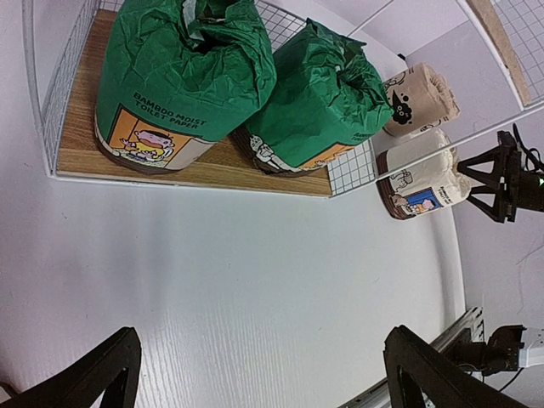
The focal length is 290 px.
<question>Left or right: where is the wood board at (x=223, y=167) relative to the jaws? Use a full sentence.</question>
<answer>The side of the gripper that the wood board at (x=223, y=167) is on is the left.</answer>
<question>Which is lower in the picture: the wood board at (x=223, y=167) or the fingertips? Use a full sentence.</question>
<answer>The fingertips are lower in the picture.</answer>
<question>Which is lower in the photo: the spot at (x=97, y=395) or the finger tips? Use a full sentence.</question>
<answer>In the photo, the spot at (x=97, y=395) appears lower than the finger tips.</answer>
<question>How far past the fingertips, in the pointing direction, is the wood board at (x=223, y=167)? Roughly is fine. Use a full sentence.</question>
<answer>The forward distance from the fingertips along the gripper's pointing direction to the wood board at (x=223, y=167) is 19 cm.</answer>
